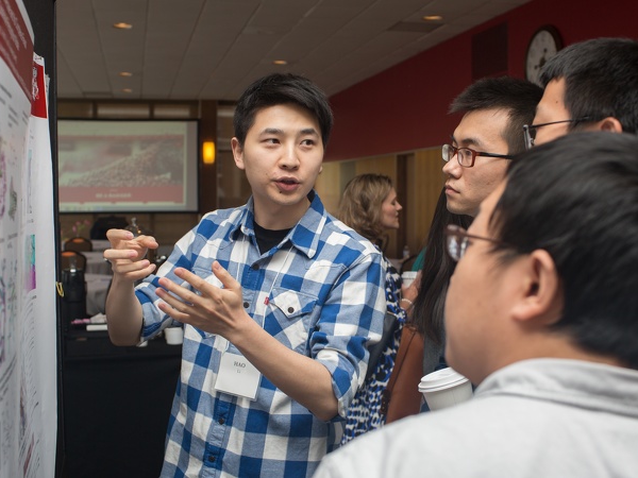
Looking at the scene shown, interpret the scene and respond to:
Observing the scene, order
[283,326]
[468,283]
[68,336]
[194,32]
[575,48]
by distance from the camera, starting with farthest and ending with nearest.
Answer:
[194,32] > [68,336] > [283,326] > [575,48] > [468,283]

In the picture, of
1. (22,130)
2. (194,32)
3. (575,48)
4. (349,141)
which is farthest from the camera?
(349,141)

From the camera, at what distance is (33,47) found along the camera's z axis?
1059 mm

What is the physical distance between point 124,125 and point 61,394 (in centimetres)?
1139

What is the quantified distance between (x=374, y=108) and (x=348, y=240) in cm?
837

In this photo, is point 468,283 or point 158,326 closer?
point 468,283

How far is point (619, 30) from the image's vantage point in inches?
197

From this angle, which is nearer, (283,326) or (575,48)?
(575,48)

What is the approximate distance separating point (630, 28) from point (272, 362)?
4552mm

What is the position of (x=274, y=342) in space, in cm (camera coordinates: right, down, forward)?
(-8, 18, 126)

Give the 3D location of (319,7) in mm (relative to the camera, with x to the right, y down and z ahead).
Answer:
(4, -1972, 6234)

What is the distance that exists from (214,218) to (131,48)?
6950mm

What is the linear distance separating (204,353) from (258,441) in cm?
22

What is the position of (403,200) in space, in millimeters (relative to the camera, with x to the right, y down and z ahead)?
(1033, -474, 8939)

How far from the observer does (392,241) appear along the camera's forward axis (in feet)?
30.0

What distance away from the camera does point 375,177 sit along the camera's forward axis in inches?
179

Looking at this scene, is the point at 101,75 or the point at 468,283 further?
the point at 101,75

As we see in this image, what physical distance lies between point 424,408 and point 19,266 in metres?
1.10

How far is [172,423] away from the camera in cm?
161

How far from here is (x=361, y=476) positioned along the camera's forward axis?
0.60 metres

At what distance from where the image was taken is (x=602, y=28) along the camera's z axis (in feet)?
16.8

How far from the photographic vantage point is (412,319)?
184cm

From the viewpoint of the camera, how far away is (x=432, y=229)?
6.12ft
